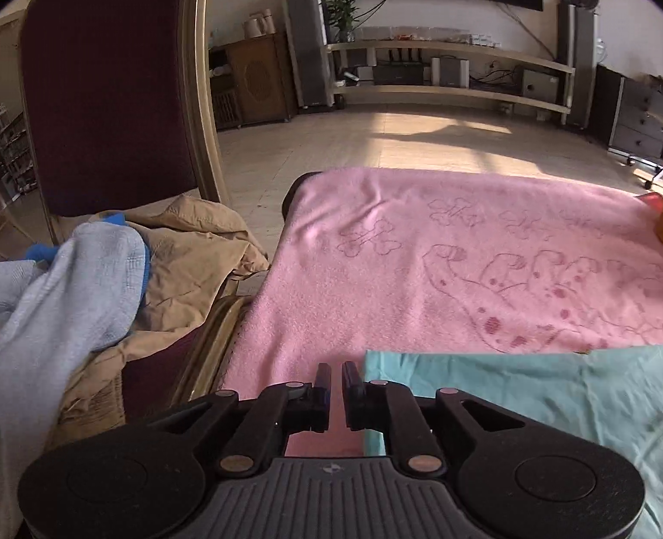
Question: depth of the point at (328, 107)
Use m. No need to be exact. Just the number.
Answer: 2.1

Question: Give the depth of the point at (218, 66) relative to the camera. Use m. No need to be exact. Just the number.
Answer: 1.8

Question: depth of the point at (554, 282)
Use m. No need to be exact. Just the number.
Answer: 0.3

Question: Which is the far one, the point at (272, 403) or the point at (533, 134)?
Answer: point at (533, 134)

